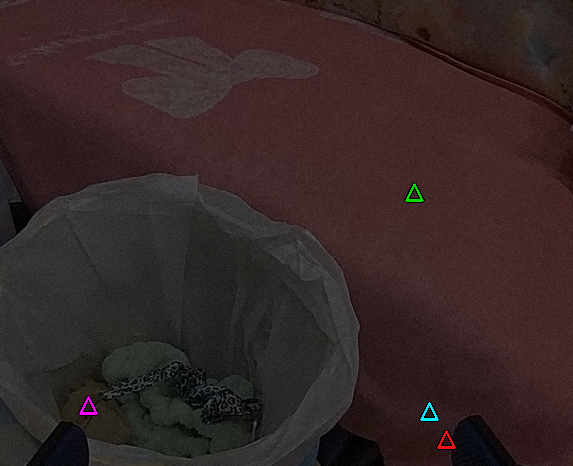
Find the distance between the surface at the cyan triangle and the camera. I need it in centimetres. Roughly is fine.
The camera is 33 centimeters from the surface at the cyan triangle.
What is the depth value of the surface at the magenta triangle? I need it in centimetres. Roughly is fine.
About 35 centimeters.
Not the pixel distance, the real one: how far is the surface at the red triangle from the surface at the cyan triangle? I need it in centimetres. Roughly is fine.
I get 3 centimeters.
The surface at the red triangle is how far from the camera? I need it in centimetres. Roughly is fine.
Roughly 33 centimeters from the viewpoint.
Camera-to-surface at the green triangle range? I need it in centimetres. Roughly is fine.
Approximately 40 centimeters.
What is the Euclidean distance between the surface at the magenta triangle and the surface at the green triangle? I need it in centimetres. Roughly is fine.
Approximately 35 centimeters.
